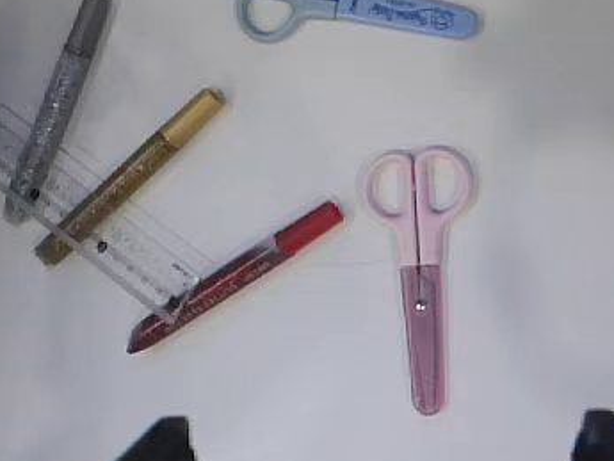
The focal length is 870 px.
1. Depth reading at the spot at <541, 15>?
390 mm
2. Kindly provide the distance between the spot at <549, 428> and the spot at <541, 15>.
185 mm
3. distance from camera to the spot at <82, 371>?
479 mm
